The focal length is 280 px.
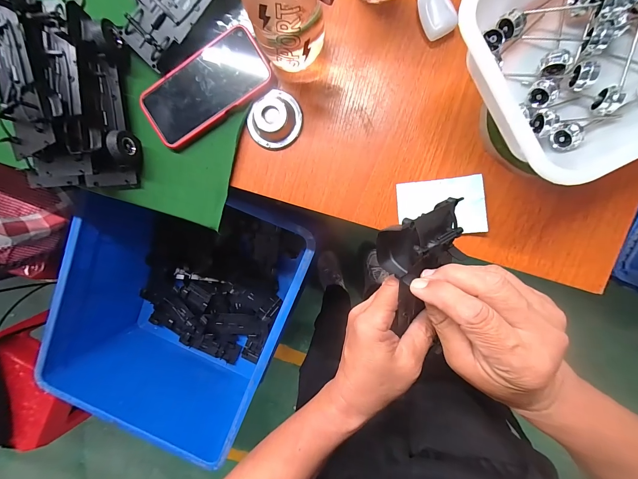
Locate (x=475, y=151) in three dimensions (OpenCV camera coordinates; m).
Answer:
(0.193, -0.108, 0.342)

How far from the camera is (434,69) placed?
33.8cm

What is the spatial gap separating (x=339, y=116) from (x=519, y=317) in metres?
0.292

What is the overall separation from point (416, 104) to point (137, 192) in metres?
0.384

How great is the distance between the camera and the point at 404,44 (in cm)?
33.7

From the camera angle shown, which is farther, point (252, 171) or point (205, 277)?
point (205, 277)

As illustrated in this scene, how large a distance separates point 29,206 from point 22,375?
0.546m

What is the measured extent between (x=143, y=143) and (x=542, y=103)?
46.1cm

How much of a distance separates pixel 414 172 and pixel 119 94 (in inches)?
15.22

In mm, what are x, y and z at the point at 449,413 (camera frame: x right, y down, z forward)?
(164, 217, 348)

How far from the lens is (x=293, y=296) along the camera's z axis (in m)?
0.548

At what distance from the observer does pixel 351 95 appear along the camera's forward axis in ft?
1.148

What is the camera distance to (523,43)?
27.3cm

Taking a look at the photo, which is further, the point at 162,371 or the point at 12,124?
the point at 162,371

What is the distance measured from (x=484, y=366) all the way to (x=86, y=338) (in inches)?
36.44

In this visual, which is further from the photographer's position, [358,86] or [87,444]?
[87,444]

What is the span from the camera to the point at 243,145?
0.366m

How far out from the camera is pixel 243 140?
1.199 feet

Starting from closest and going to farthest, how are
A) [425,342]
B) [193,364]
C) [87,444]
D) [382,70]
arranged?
1. [425,342]
2. [382,70]
3. [193,364]
4. [87,444]

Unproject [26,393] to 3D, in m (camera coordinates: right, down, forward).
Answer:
(-0.857, 0.451, 0.812)

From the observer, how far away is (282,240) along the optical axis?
2.687 ft

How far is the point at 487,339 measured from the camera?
16.3 centimetres

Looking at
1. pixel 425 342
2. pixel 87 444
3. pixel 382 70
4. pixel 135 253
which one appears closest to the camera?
pixel 425 342
